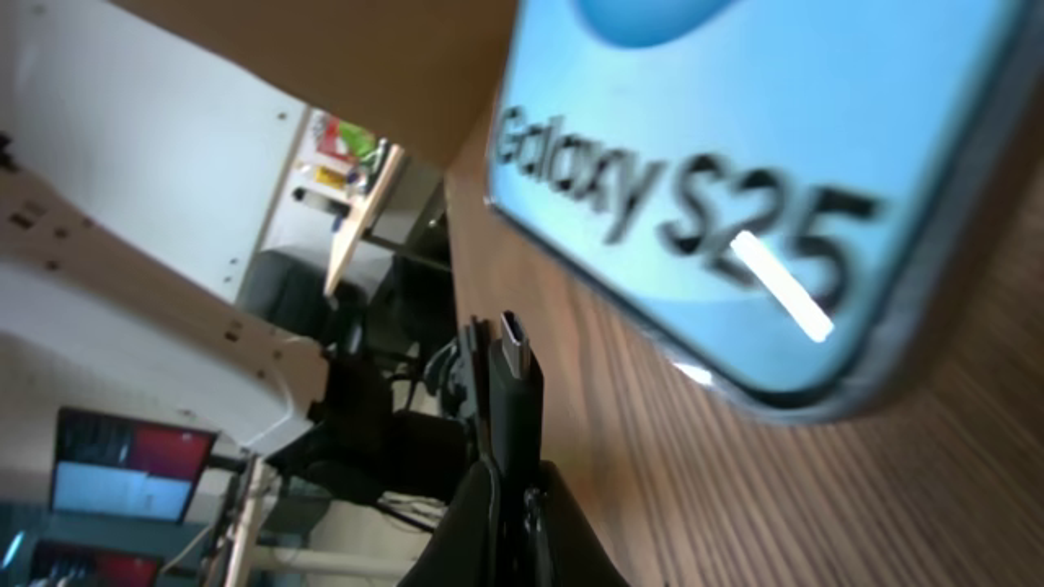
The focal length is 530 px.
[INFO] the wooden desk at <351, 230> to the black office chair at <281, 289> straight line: 0.63 m
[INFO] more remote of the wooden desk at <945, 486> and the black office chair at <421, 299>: The black office chair
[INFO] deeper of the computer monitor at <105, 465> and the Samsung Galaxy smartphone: The computer monitor
